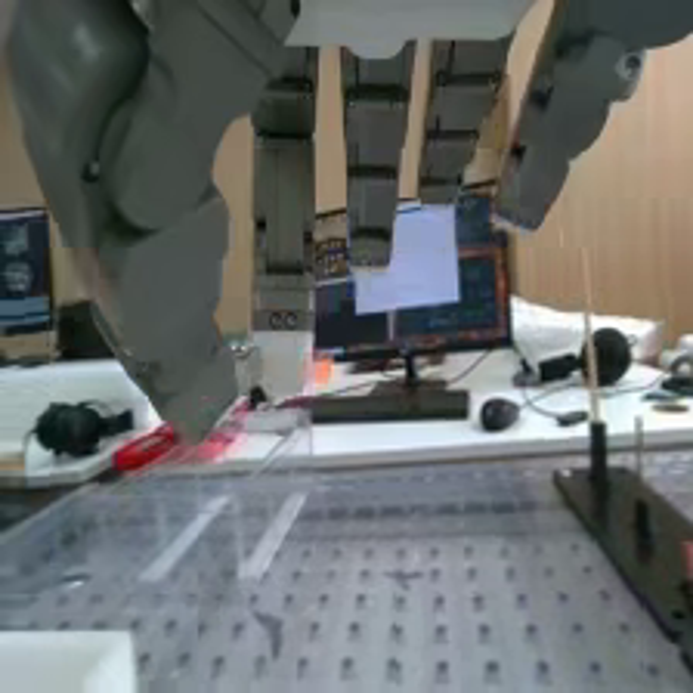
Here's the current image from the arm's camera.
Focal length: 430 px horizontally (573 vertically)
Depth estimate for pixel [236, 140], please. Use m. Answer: Seen from the camera, pixel [236, 140] lies at a depth of 2.937 m.
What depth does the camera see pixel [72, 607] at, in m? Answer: Pixel [72, 607] is at a depth of 0.297 m.
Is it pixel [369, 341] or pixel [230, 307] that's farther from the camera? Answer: Looking at pixel [369, 341] and pixel [230, 307], the one further back is pixel [230, 307].
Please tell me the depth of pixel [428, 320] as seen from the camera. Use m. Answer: Looking through the camera, pixel [428, 320] is about 1.093 m away.
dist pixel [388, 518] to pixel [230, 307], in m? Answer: Going straight from pixel [388, 518] to pixel [230, 307] covers 2.758 m.
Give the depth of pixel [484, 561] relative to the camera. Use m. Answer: The camera's distance to pixel [484, 561] comes out to 0.295 m.
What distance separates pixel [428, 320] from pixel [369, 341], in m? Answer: The direct distance between pixel [428, 320] and pixel [369, 341] works out to 0.161 m.
